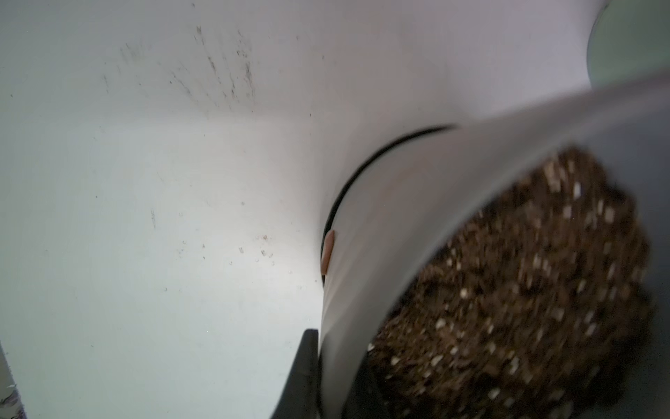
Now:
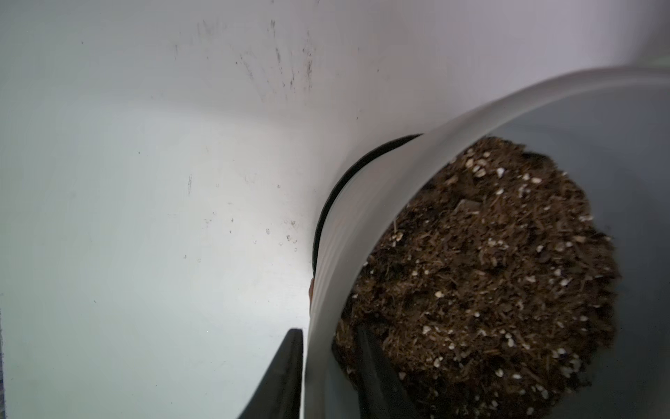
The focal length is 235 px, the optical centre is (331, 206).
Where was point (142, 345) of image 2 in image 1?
[147, 377]
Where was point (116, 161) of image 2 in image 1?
[76, 209]
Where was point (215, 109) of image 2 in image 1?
[160, 137]
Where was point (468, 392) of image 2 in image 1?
[455, 400]
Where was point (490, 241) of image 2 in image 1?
moved
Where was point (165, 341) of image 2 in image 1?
[167, 370]
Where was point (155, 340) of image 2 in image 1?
[158, 371]
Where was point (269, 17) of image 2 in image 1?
[193, 23]
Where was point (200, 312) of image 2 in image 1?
[193, 338]
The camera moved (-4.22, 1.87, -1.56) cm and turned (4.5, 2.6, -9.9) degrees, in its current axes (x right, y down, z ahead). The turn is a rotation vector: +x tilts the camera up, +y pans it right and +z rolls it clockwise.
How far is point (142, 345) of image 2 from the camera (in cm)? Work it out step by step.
Same point in image 1: (147, 377)
Lens distortion: small, but non-square pixels can throw off triangulation
Estimated depth ≈ 25.3 cm
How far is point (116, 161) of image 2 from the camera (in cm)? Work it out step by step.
Same point in image 1: (76, 209)
Lens distortion: small
Corrected for the turn = (76, 209) rotated by (-4.5, -2.6, 9.9) degrees = (54, 181)
Shift in x = 54 - 116 = -62 px
Pixels from centre = 54 - 331 = -277 px
Depth = (focal length × move right - pixels from centre × move ahead) / shift = (235 × (-4.22) - (-277) × (-1.56)) / (-62) = (-991.7 - 432.12) / (-62) = -1423.82 / (-62) = 23.0 cm
